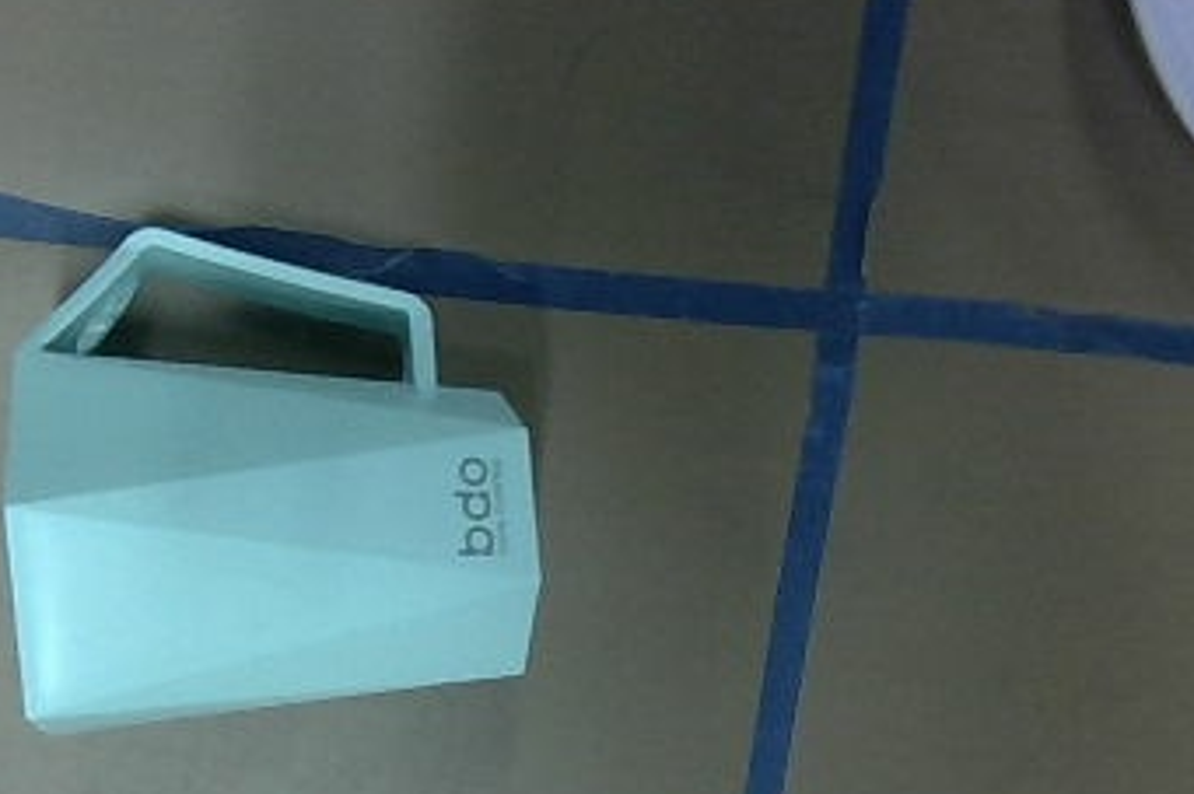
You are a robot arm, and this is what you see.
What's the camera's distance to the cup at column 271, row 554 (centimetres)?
~32.0 cm

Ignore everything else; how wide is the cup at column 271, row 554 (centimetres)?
~10.6 cm

